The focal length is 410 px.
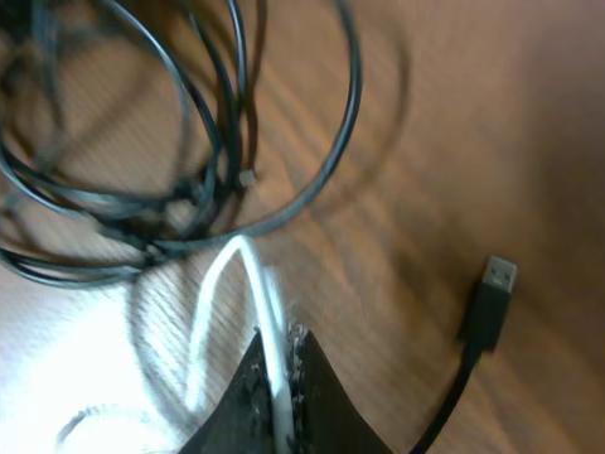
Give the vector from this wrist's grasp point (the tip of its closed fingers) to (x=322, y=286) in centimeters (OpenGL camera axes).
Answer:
(1.5, 0.8, -8.8)

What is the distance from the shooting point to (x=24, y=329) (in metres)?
0.183

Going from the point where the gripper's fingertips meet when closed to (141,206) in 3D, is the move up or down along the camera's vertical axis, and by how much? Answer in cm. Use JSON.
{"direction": "up", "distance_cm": 4.4}

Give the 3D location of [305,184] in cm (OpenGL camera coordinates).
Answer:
(0.1, 1.9, -18.7)

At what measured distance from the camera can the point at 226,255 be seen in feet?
0.607

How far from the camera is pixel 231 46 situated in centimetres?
19.5

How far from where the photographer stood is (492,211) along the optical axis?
18.5cm

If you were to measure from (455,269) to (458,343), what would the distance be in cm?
3.2

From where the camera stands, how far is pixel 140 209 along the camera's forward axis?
18.6 cm

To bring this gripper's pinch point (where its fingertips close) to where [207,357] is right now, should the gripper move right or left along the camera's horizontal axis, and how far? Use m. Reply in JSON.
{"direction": "left", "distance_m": 0.036}

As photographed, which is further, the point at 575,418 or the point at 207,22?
the point at 207,22

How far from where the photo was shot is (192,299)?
183mm

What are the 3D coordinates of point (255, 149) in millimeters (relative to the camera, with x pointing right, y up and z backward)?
(-22, 36, -190)

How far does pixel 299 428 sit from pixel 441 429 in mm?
140

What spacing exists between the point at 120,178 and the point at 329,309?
11.5 cm

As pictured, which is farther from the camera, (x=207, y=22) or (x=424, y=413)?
(x=207, y=22)

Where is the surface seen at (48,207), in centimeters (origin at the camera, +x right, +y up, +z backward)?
(-11.9, 0.9, -18.3)

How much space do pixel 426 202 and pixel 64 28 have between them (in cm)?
19.7

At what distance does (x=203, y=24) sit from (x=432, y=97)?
0.115 m

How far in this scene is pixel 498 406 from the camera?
17.7 centimetres

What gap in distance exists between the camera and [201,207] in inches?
7.34

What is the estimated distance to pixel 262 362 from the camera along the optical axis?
8.5 centimetres

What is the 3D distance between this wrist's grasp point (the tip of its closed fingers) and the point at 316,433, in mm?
37

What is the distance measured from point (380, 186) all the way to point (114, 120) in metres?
0.131
